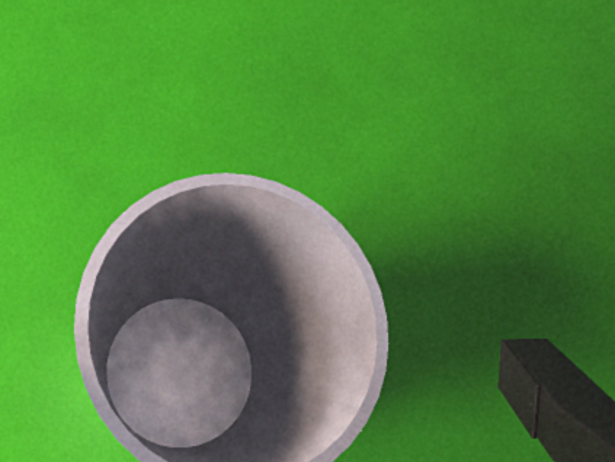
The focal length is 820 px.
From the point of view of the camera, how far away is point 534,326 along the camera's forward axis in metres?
0.314

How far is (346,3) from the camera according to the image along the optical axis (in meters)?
0.333

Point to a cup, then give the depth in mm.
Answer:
(231, 334), 272 mm

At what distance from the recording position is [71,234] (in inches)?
10.58

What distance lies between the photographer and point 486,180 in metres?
0.327

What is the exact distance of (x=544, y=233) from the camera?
32.8 centimetres
